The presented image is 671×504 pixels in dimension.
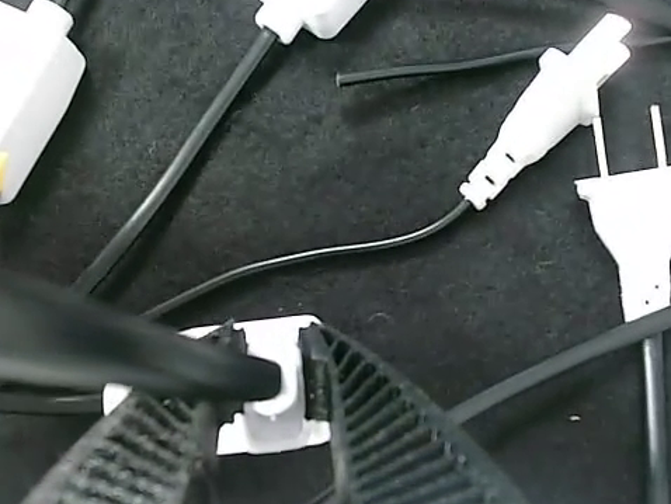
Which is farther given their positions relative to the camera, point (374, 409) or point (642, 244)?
point (642, 244)

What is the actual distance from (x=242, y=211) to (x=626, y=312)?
10.0cm

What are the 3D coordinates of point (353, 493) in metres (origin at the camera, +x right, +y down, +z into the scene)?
(0.002, 0.034, 0.089)

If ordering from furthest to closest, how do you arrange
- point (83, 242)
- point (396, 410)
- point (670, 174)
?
point (83, 242)
point (670, 174)
point (396, 410)

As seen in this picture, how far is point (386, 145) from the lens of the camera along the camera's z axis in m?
0.17

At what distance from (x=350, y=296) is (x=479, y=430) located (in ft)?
0.15

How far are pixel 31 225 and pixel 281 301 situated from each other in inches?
2.93

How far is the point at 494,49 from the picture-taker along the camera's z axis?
0.567 feet

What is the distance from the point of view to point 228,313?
0.551ft

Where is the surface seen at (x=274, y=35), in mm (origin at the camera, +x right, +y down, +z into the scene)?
(-17, -59, 175)

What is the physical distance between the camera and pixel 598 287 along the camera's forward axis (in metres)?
0.16

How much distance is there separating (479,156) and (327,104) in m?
0.04

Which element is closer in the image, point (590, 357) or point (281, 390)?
point (281, 390)

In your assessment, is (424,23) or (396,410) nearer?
(396,410)

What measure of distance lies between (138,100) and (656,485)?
16.5 cm

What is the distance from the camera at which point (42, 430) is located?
0.550ft

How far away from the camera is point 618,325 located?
0.520ft

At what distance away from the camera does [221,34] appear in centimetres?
18.1

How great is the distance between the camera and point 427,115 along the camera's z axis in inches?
6.75

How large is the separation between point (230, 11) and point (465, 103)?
0.07 meters

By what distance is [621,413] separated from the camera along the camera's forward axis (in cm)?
15.5

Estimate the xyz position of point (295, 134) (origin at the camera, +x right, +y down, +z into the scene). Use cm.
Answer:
(-1.1, -3.2, 17.4)

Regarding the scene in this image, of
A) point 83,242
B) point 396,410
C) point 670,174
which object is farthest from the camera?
point 83,242
